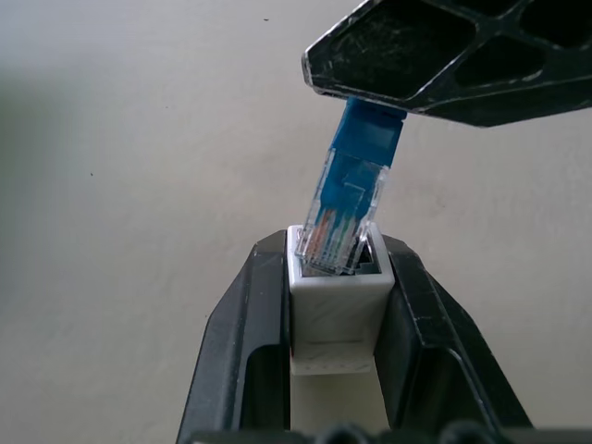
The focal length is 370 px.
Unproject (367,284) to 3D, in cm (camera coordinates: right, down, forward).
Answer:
(1.4, 1.2, 7.0)

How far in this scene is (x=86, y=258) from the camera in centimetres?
10.2

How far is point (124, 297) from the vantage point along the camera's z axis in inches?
3.85

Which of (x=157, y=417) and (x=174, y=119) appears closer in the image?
(x=157, y=417)

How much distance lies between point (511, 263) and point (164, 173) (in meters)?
0.118

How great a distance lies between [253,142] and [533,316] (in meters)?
0.107

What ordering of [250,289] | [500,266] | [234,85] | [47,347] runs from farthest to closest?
[234,85] > [500,266] > [47,347] > [250,289]

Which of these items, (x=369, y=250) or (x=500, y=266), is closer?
(x=369, y=250)

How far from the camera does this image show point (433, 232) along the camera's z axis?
0.395 ft

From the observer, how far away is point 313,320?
74 mm

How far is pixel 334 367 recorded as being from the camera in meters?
0.083

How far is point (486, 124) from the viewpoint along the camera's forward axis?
2.48 inches

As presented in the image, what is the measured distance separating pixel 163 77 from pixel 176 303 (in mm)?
96

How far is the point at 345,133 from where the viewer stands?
69 mm

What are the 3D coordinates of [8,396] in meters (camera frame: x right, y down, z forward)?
(-0.066, 0.040, 0.082)

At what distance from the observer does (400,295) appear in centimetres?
6.8

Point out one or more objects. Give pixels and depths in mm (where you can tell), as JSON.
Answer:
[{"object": "white coupler", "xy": [337, 309], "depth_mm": 72}, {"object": "clear plug", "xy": [340, 223]}]

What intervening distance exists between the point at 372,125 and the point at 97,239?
0.085 metres
